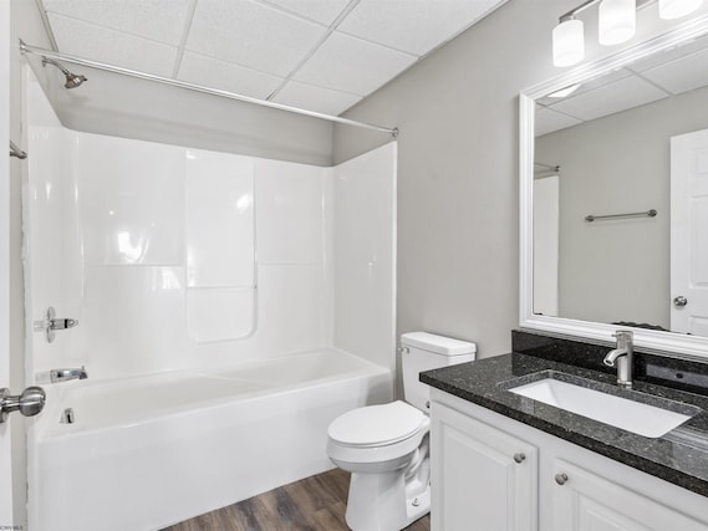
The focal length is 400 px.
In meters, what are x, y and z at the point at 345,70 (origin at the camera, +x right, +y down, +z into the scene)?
(-0.05, -1.18, 2.40)

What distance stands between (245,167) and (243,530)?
2.26 meters

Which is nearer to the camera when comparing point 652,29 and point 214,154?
point 652,29

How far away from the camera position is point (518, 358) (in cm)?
162

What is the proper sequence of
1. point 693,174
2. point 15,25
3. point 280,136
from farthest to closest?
point 280,136 > point 15,25 > point 693,174

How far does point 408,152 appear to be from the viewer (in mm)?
2437

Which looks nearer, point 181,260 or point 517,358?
point 517,358

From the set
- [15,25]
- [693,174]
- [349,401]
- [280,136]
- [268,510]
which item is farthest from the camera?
[280,136]

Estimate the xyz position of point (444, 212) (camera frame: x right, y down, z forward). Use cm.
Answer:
(51, -30, 218)

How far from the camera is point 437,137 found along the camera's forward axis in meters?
2.22

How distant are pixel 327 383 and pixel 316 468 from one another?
48 cm

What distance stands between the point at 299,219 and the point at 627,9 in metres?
2.36

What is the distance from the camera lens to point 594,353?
4.66ft

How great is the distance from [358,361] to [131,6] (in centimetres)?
238

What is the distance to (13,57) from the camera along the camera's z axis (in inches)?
58.3

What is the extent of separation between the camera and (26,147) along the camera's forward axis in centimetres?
161

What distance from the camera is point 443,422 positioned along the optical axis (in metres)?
1.34

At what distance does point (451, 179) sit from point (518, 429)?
140 centimetres

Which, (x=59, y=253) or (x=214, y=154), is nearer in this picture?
(x=59, y=253)

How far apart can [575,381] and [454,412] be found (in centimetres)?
45

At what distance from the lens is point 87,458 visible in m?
1.75

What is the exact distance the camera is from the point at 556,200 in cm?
163

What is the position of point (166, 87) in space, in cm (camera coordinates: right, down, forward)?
(-127, -121, 273)
